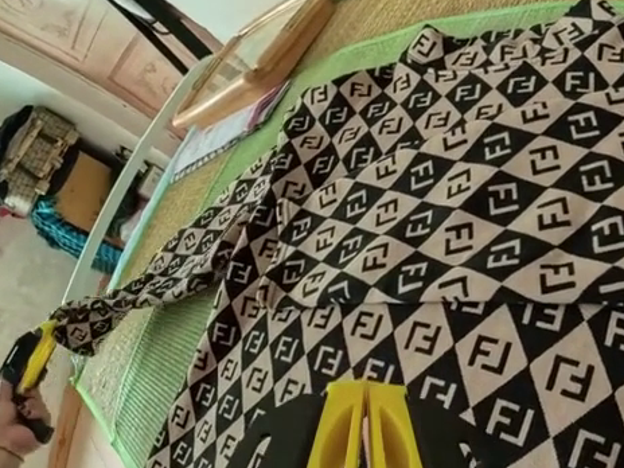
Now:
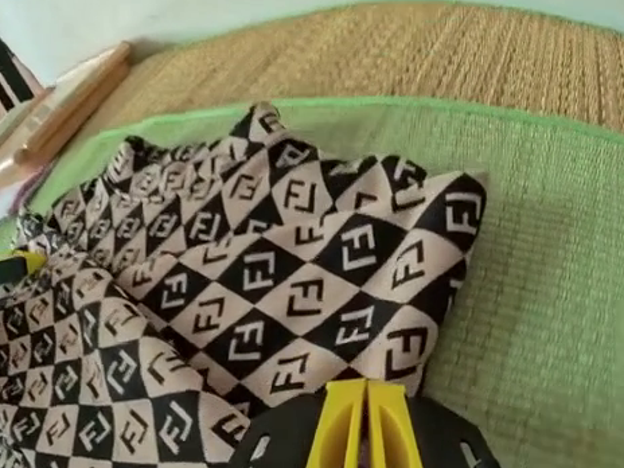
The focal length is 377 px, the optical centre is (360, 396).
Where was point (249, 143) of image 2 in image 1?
[594, 21]
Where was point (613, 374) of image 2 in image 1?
out of view
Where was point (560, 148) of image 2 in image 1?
out of view
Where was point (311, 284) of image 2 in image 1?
out of view
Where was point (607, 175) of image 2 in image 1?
out of view
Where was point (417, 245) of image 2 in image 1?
out of view
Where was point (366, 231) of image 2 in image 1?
out of view
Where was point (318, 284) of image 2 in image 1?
out of view
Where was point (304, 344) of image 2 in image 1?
out of view
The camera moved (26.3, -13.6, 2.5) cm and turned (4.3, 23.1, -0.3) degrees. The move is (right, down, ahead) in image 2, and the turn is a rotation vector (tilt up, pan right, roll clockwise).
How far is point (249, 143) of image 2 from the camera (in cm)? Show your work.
In image 1: (594, 21)
Lens distortion: too large to triangulate
Depth ≈ 33.7 cm
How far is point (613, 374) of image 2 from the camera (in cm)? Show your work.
In image 1: out of view, so can't triangulate
Depth ≈ 23.5 cm
